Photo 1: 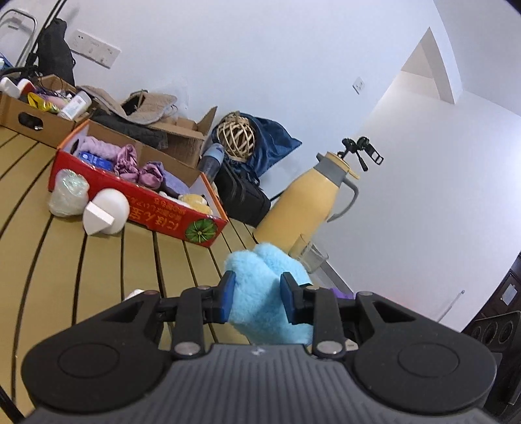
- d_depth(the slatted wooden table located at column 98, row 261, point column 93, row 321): 8 inches
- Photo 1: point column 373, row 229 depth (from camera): 83 inches
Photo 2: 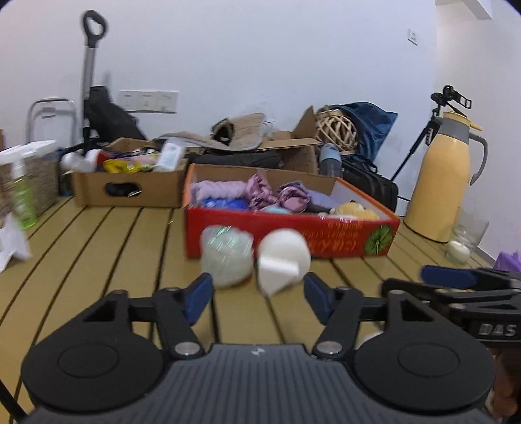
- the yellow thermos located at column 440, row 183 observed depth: 17 inches
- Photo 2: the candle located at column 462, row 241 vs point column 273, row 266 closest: point column 273, row 266
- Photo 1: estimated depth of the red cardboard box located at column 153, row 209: 14 inches
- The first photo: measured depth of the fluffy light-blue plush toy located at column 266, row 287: 6 inches
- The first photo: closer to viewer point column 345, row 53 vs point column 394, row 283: point column 345, row 53
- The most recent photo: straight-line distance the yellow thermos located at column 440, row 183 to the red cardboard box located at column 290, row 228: 16 inches
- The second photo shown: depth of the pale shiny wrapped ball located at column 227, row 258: 9 inches
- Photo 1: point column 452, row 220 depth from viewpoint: 64 inches
